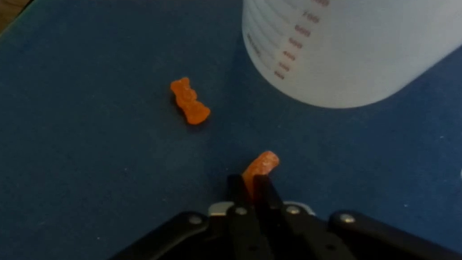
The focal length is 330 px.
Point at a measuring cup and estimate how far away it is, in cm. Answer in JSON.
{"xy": [340, 46], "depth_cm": 12.7}
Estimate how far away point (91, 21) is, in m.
0.20
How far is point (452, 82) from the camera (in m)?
0.20
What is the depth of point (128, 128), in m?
0.19
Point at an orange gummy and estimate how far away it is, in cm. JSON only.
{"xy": [197, 111], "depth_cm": 18.5}
